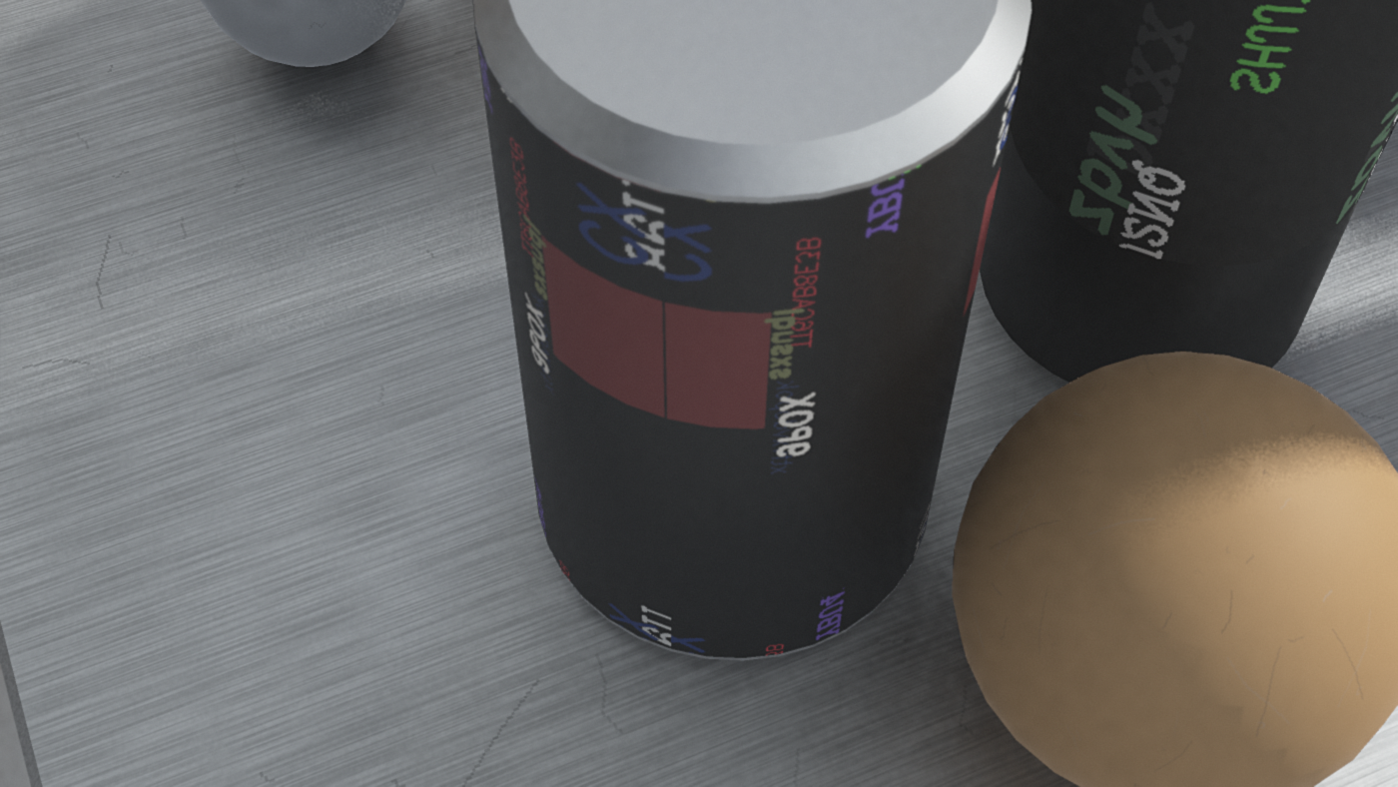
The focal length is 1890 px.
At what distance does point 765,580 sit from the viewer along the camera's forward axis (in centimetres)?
27.8

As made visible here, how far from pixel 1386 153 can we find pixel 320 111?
20.7 cm

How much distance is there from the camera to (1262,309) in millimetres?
312

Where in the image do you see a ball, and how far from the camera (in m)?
(1183, 578), 0.242 m

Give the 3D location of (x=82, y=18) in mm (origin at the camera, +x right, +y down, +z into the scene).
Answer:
(-125, -76, 384)

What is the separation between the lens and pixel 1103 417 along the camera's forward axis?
25.7cm

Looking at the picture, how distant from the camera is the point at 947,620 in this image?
30.8 centimetres

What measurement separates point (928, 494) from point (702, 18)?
0.343 feet

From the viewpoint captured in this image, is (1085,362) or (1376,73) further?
(1085,362)

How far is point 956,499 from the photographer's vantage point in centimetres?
32.1

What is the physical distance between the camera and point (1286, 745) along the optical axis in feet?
0.813

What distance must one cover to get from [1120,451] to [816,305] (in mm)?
54

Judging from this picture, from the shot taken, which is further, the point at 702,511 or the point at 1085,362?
the point at 1085,362

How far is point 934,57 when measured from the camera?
0.211 meters

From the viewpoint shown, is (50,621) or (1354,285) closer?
(50,621)

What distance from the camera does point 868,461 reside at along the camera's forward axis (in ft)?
0.851

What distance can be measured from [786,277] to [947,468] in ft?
0.378

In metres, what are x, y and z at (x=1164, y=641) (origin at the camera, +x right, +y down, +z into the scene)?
(0.060, 0.032, 0.243)
